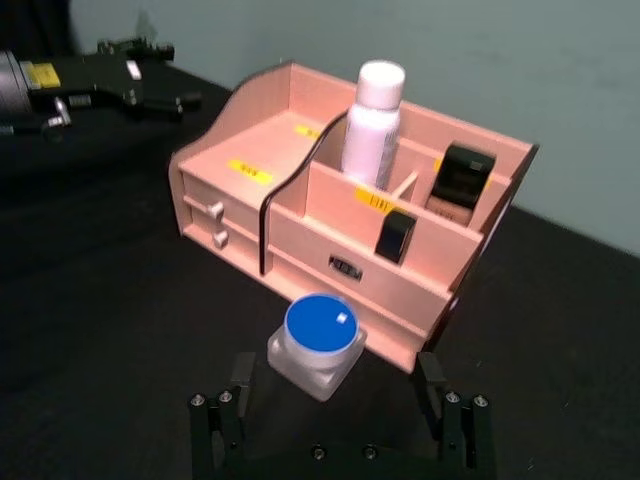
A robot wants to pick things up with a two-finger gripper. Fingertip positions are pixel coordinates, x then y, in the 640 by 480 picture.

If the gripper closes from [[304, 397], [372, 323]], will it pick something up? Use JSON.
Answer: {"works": false, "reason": "blocked"}

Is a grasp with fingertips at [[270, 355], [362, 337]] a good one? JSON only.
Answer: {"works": false, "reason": "slips"}

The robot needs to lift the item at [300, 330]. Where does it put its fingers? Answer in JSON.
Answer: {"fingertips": [[281, 320], [357, 374]]}

